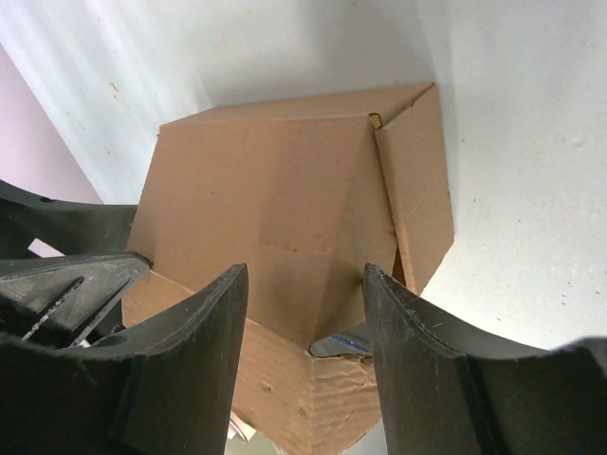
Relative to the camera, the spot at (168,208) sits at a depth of 22.9 cm.
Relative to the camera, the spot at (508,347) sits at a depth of 6.7 cm.
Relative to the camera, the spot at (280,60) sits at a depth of 23.6 cm.
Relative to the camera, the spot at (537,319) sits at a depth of 21.9 cm.
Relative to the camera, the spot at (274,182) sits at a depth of 17.7 cm.
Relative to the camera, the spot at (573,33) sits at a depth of 13.8 cm.
